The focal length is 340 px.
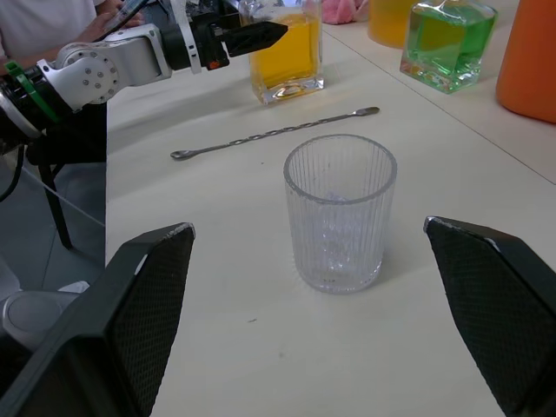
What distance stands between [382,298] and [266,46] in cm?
30.6

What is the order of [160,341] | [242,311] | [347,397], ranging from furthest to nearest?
[242,311] > [347,397] > [160,341]

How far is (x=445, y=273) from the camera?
0.096 metres

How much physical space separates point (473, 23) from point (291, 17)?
204mm

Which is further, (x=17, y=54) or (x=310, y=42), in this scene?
(x=17, y=54)

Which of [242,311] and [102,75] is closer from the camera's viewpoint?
[242,311]

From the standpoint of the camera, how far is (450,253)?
0.304ft

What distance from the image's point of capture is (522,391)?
0.217 ft

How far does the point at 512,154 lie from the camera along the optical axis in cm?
33.7

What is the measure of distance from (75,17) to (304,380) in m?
1.068

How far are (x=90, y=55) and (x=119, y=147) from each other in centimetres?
10.6

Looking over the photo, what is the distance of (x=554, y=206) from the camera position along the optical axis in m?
0.283

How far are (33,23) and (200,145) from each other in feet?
2.655

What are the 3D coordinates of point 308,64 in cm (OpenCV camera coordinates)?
(4.1, -18.1, 43.3)

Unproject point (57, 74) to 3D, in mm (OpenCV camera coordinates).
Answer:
(-217, -132, 335)

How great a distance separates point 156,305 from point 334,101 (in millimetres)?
415

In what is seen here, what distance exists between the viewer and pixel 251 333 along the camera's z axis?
23.2 cm

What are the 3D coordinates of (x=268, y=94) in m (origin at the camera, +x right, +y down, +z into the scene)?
(-0.011, -0.147, 0.444)

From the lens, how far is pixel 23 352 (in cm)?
37.1

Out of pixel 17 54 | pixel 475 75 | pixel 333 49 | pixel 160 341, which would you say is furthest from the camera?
pixel 17 54

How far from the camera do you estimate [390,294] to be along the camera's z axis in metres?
0.242

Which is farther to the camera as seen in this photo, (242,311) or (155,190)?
(155,190)

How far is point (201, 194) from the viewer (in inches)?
13.30
